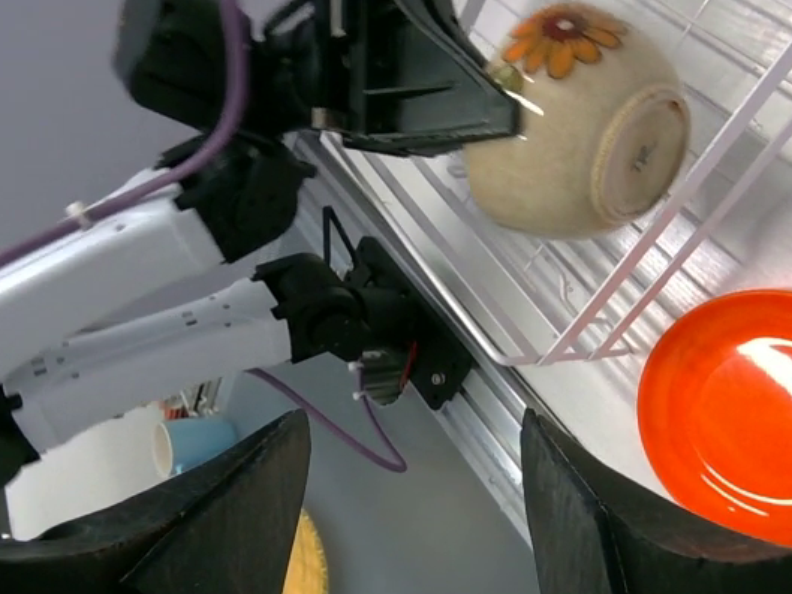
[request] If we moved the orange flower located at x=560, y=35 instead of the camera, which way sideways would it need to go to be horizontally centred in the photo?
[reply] left
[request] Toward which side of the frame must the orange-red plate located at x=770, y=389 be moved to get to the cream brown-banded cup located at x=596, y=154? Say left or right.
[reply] left
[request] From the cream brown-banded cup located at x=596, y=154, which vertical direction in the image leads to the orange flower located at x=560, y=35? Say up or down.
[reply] up
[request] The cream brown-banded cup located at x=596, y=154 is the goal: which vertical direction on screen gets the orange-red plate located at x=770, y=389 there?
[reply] up
